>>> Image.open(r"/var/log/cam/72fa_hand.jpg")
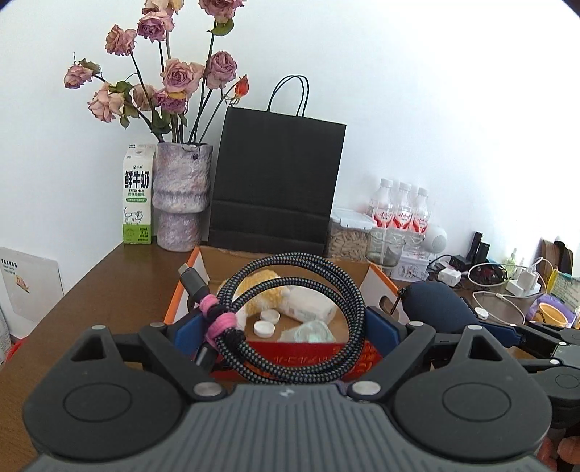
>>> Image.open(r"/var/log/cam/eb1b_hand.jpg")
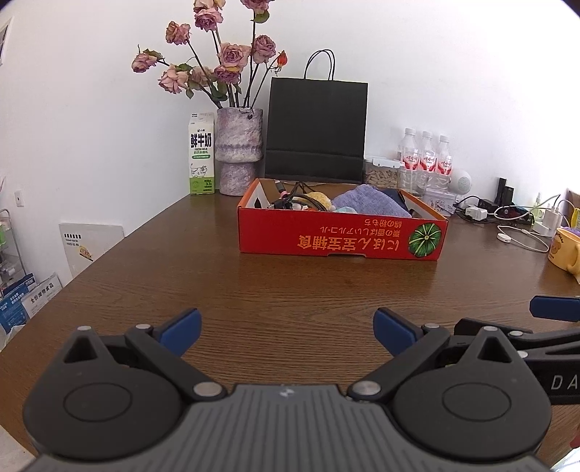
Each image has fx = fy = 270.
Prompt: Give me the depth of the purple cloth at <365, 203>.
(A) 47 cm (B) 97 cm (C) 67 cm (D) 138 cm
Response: (A) 47 cm

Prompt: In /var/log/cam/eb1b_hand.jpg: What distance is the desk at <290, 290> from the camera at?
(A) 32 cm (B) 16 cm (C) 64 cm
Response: (A) 32 cm

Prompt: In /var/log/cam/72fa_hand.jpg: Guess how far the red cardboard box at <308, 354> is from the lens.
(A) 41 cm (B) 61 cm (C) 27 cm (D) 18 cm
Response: (C) 27 cm

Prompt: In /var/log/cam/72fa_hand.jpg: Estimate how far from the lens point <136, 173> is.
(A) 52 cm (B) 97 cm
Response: (A) 52 cm

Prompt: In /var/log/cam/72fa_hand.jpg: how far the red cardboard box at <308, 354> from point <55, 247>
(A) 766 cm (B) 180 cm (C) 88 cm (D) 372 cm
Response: (C) 88 cm

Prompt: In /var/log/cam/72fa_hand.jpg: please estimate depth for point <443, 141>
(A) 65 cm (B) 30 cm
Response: (A) 65 cm

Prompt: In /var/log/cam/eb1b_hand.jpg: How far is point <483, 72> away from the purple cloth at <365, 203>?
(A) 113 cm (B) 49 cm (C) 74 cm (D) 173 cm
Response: (C) 74 cm

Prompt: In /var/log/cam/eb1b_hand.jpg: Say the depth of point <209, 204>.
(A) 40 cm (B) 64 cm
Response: (B) 64 cm

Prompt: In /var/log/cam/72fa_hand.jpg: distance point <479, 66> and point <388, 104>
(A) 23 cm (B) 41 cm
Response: (B) 41 cm

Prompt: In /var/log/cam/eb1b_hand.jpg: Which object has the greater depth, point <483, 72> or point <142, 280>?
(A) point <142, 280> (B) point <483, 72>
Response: (B) point <483, 72>

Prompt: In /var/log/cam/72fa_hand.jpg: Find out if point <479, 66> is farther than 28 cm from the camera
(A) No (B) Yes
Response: (B) Yes

